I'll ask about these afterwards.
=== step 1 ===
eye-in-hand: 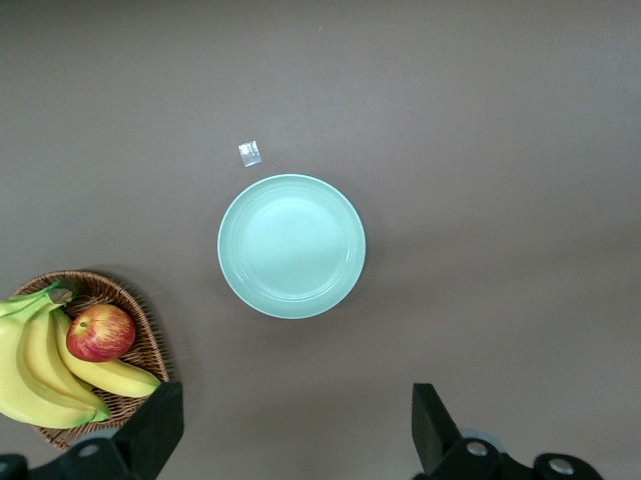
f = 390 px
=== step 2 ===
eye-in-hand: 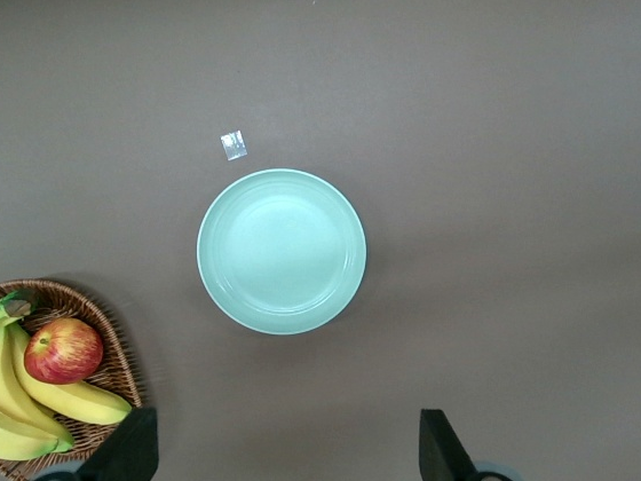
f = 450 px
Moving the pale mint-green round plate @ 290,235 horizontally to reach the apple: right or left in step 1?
Left.
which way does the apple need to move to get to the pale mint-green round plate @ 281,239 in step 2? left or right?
Right.
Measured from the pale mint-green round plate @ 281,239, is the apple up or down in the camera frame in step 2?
Down.
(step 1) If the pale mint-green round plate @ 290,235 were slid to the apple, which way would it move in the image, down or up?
Down.
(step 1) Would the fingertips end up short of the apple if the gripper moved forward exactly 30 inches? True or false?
False.
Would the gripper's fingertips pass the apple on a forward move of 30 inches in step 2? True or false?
True.
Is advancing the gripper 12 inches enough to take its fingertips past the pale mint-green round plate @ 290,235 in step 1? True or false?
False.
